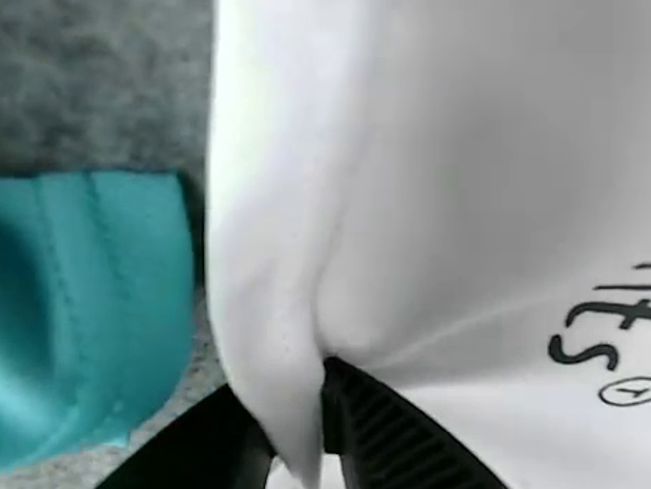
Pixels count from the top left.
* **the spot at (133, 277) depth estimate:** 86 mm
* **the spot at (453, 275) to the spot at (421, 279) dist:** 5 mm
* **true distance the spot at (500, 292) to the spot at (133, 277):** 58 mm
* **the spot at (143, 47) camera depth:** 73 mm
